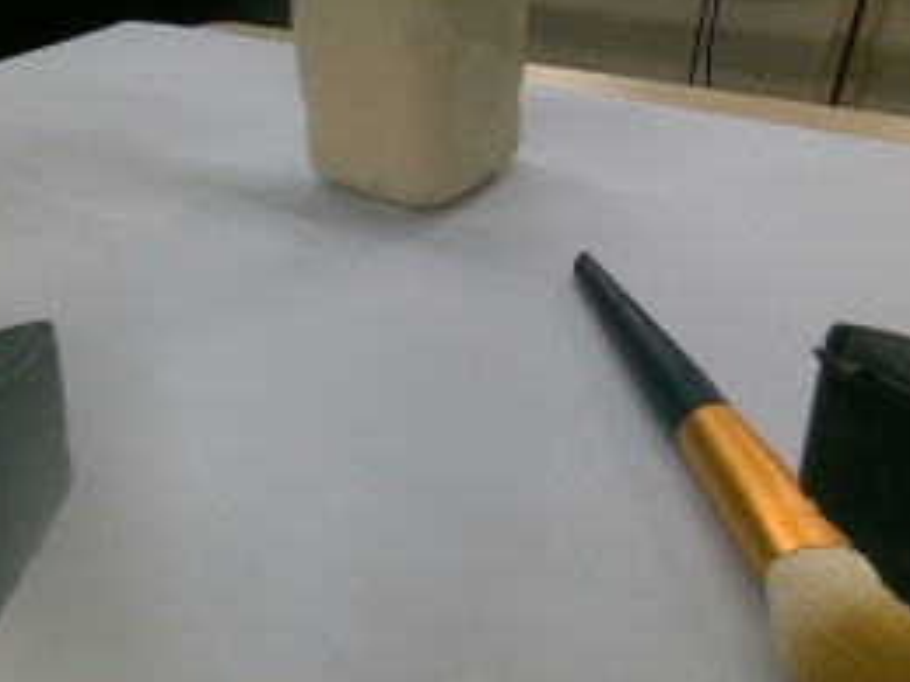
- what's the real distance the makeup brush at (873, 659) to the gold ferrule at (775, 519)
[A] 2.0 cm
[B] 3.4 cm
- [B]
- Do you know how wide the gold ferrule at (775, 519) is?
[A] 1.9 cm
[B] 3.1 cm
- [A]
